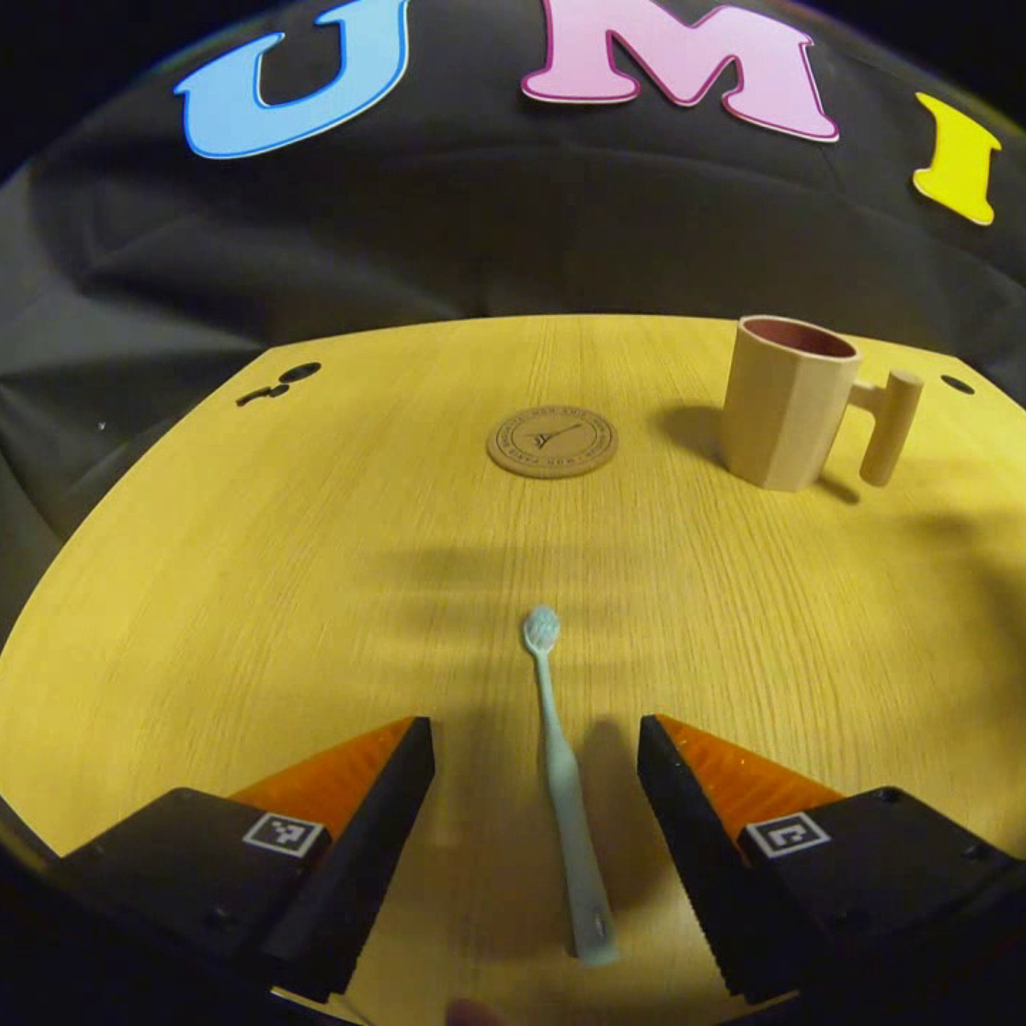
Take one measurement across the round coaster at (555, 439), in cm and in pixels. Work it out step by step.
Physical size ≈ 9.0 cm
Edges: (489, 442), (616, 442)
Apparent size = 616 − 489 = 127 px
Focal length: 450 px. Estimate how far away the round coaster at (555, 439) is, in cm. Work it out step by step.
Distance from the camera = focal length × physical size / apparent size = 450 × 9.0 / 127 = 31.9 cm
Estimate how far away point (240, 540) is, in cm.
25.8
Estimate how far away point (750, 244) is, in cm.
41.1
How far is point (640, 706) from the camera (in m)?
0.169
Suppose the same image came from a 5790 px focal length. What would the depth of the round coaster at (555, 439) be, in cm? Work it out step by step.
Distance from the camera = focal length × physical size / apparent size = 5790 × 9.0 / 127 = 410.3 cm
